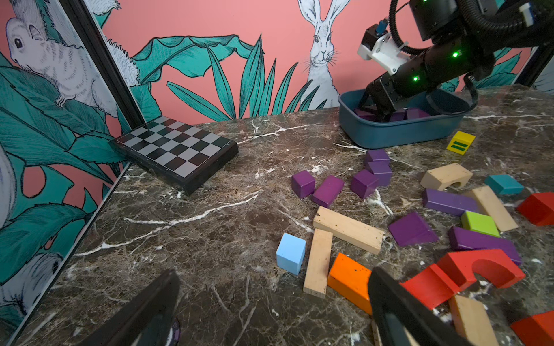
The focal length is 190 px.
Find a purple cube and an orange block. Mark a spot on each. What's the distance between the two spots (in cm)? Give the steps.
Purple cube: pixel (303, 182), depth ≈ 31.7 cm
Orange block: pixel (349, 274), depth ≈ 20.9 cm
Difference across the image ≈ 9.2 cm
Depth difference = 31.7 − 20.9 = 10.8 cm
Distance = √(difference across the image² + depth difference²) = √(9.2² + 10.8²) = 14.2 cm
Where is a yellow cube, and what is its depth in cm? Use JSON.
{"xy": [462, 139], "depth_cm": 37.0}
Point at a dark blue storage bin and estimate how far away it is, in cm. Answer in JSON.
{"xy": [372, 135], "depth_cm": 38.2}
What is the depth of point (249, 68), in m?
0.525
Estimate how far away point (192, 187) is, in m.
0.351
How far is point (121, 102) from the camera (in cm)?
50.3
